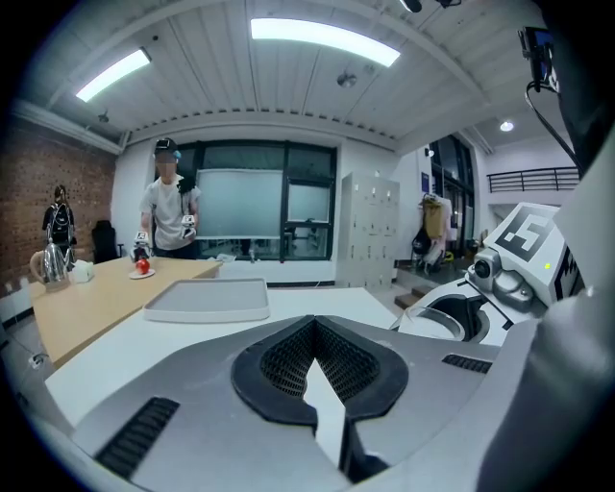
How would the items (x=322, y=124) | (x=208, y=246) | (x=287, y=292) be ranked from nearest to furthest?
1. (x=287, y=292)
2. (x=322, y=124)
3. (x=208, y=246)

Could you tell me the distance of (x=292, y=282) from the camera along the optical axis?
236.3cm

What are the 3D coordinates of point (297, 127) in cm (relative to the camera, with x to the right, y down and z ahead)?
(-25.0, -193.0, 202.6)

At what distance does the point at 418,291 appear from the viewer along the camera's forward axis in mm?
1808

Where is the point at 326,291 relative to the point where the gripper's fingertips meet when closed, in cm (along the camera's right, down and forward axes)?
(4.7, 14.1, 45.9)

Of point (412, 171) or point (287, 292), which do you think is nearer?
point (287, 292)

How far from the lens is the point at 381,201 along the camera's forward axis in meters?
2.055

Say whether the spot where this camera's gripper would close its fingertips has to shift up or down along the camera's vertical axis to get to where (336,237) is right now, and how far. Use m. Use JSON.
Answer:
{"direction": "up", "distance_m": 0.156}

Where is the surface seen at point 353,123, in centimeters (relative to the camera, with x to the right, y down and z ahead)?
(71.0, -210.9, 207.2)

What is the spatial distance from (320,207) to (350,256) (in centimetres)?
113.2

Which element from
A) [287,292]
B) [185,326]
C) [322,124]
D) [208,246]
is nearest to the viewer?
[185,326]

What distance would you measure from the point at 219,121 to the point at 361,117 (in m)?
2.328

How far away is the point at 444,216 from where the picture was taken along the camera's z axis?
7.299ft

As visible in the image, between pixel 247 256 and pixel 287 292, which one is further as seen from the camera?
pixel 247 256

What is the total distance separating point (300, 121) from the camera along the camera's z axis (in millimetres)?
1977

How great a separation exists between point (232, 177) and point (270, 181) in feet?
2.313

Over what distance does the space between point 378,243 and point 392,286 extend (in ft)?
3.261

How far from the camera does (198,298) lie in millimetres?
396

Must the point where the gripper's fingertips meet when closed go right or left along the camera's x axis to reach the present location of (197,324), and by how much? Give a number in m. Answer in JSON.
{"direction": "left", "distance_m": 0.309}

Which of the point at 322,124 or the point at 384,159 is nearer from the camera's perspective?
the point at 322,124

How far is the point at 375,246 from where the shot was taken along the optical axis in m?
2.127

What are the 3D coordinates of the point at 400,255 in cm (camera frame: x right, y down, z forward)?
(183.9, 24.1, 278.5)

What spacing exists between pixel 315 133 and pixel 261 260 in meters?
2.403

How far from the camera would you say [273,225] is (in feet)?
8.261

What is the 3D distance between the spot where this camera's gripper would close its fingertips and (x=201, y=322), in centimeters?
38.4

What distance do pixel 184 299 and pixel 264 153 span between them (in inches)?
108.43

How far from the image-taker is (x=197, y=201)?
1.087m
